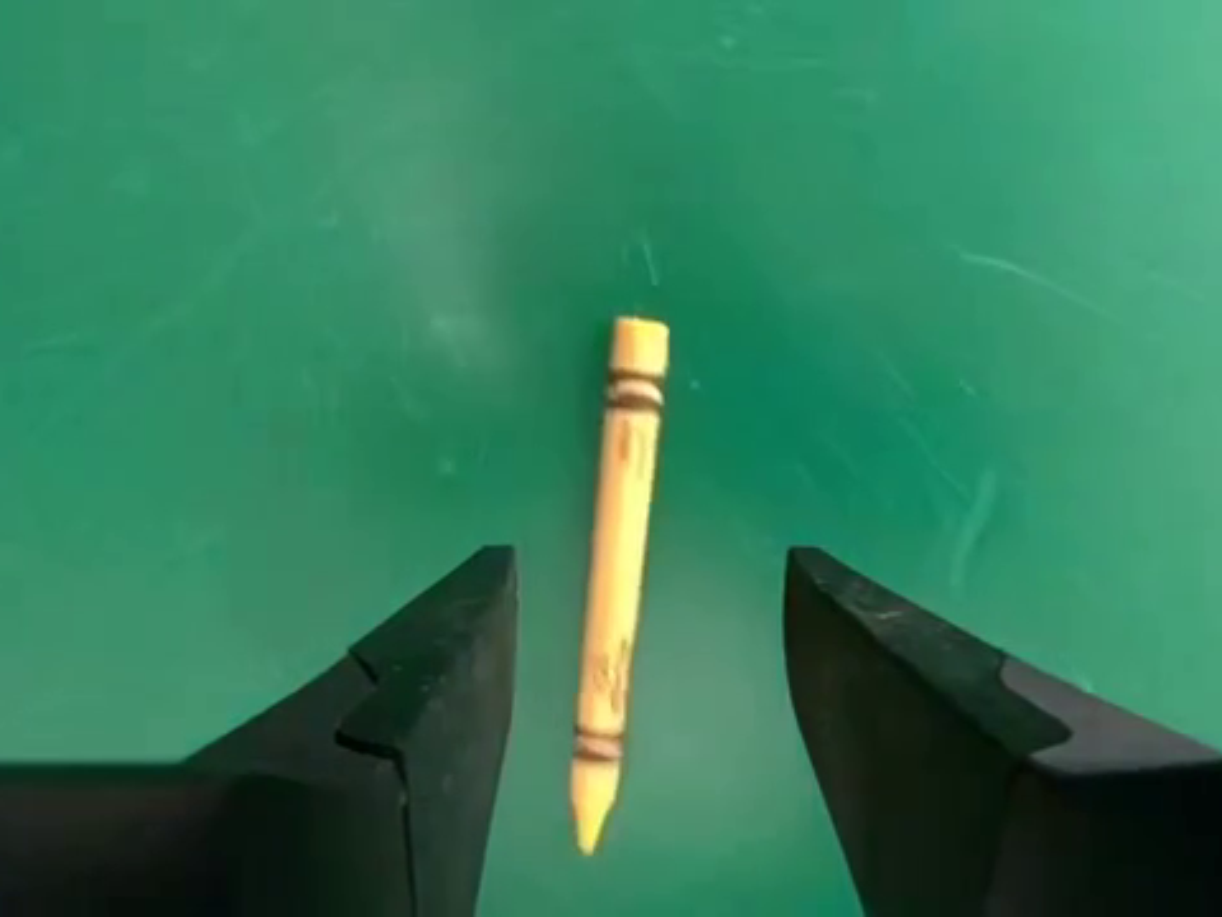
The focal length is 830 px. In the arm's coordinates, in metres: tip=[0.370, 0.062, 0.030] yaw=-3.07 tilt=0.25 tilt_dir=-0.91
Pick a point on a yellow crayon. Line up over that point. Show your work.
Yellow crayon: pixel (640, 334)
Going straight down, the gripper lands at: (675, 536)
Error right in the picture ≈ -0.006 m
Error up in the picture ≈ 0.033 m
Picture right, in the arm's axes = (cos(yaw), sin(yaw)) = (cos(-3.07), sin(-3.07)) = (-0.997, -0.072)
Picture up, in the arm's axes = (-sin(yaw), cos(yaw)) = (0.072, -0.997)
Move = error right × picture right + error up × picture up = -0.006 × (-0.997, -0.072) + 0.033 × (0.072, -0.997) = (0.008, -0.032) m
Goal = tip + move = (0.370, 0.062) + (0.008, -0.032) = (0.378, 0.030) m
Length of the move = √(0.008² + (-0.032)²) = 0.033 m
Lined up to begin with (within 0.02 m)? 0.033 ≥ 0.02, so no
